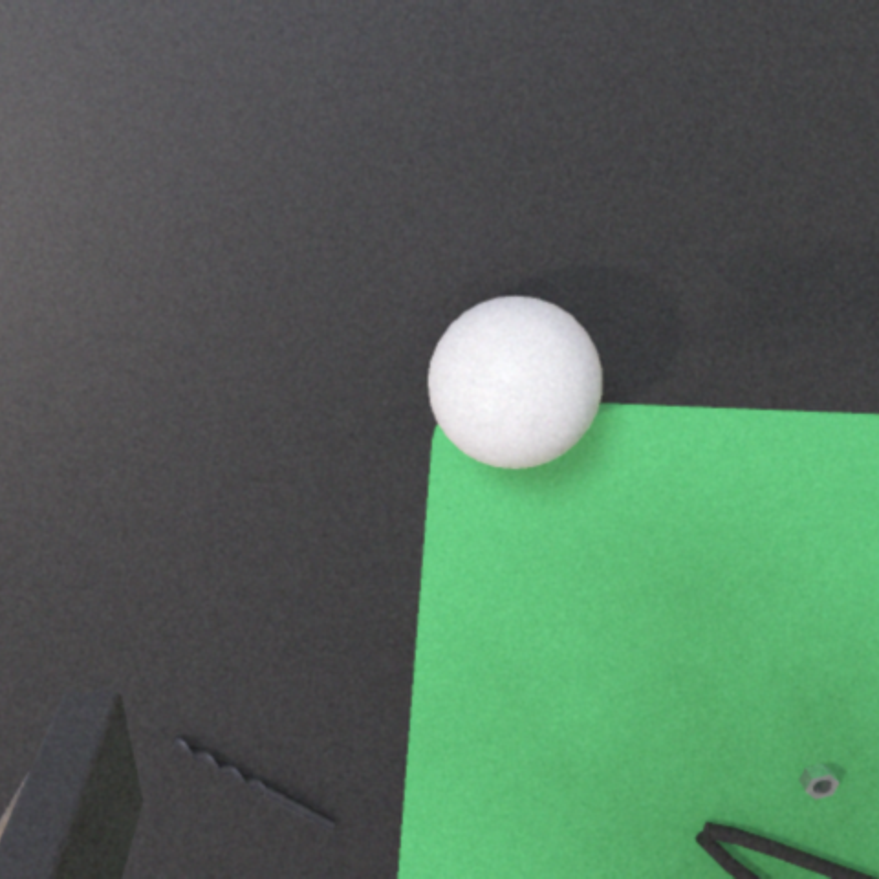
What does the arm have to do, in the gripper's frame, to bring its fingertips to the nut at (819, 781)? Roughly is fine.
Right by 12 cm, down by 15 cm and forward by 12 cm.
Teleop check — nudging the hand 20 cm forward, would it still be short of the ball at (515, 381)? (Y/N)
N.
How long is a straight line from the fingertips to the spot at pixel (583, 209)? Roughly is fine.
14 cm.
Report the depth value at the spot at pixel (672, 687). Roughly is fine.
27 cm.
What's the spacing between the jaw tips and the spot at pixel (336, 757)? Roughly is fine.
19 cm.
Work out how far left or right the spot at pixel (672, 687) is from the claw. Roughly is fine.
Right by 6 cm.
